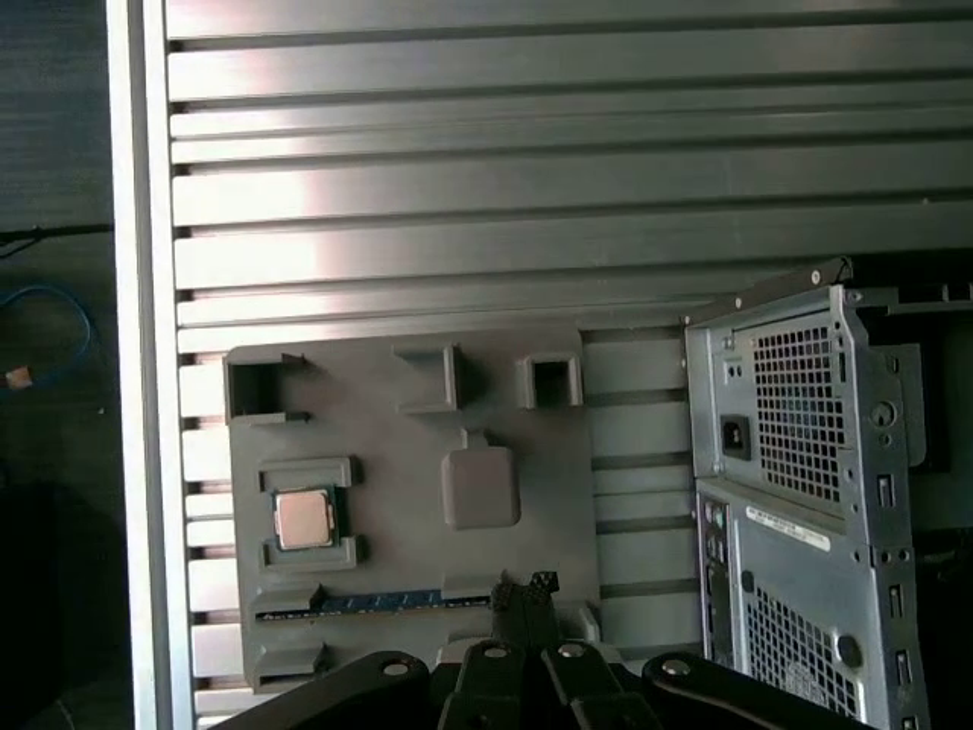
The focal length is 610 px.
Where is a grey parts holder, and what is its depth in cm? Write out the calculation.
Location: (400, 479)
Endpoints: (237, 519), (592, 496)
Size in the image = √((592 − 237)² + (519 − 496)²) = 356 px
True size ≈ 21.7 cm
Distance from the camera = focal length × true size ÷ size in the image = 610 × 21.7 ÷ 356 = 37.2 cm
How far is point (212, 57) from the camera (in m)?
0.381
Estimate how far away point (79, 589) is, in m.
1.190
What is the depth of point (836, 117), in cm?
38.6
